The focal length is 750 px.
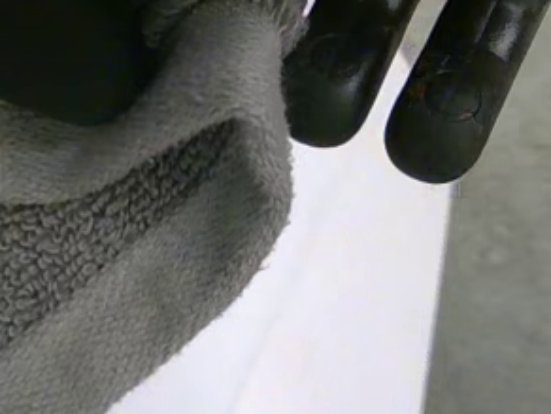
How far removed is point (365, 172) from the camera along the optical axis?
431mm

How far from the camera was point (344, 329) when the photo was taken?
0.345 metres

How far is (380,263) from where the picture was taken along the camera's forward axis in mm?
411

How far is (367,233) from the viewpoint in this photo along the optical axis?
40.7 centimetres

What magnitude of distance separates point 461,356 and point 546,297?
10.7cm

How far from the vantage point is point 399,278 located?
43.1 centimetres

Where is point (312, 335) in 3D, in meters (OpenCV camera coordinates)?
(0.015, 0.053, 0.316)

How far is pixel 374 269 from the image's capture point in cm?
40.1

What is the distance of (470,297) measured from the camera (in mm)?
716

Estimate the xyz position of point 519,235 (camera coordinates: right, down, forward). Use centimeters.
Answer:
(21.1, 2.4, 67.0)

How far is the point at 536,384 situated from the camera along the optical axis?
0.749m

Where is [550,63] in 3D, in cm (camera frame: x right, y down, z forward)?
(21.0, -11.1, 58.6)

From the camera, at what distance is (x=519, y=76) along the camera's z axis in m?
0.598
